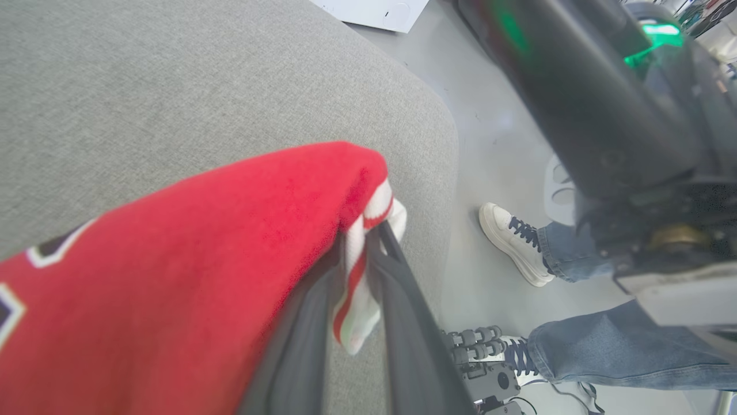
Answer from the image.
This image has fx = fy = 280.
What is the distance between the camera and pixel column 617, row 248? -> 0.089 meters
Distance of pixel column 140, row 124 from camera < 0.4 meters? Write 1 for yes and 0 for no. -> 1
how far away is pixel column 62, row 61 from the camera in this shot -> 0.170 meters
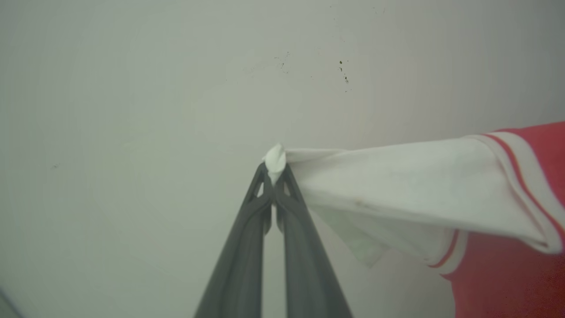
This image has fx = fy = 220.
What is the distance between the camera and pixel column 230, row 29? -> 0.375 meters
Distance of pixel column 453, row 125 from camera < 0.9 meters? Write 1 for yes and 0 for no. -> 1
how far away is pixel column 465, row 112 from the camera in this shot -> 0.351 meters
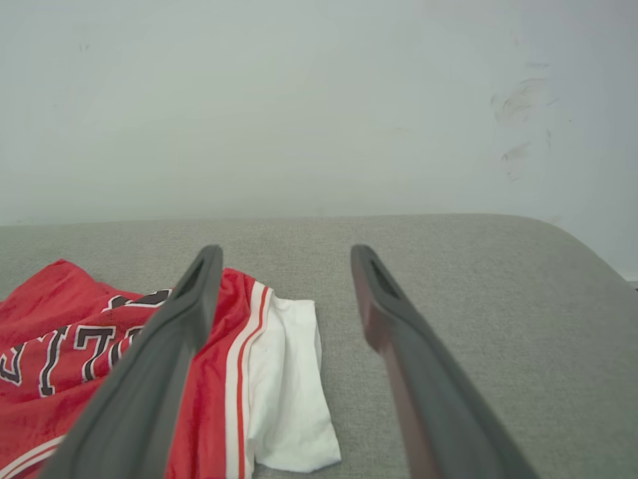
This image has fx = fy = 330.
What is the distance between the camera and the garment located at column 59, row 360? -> 0.226 meters
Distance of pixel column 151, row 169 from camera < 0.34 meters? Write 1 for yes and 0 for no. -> 0
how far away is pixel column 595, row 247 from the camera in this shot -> 0.713 meters
